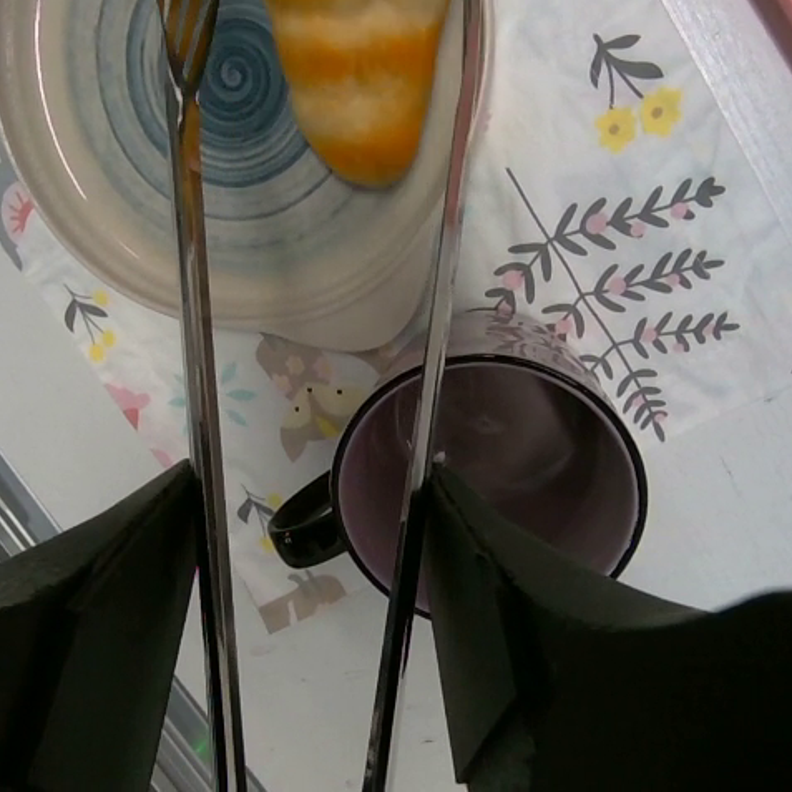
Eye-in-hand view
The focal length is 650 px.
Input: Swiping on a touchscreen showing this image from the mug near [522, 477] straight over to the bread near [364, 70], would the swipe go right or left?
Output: left
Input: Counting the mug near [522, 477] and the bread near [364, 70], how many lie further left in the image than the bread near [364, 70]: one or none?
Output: none
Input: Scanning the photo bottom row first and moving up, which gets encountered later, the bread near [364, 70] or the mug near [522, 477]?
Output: the bread
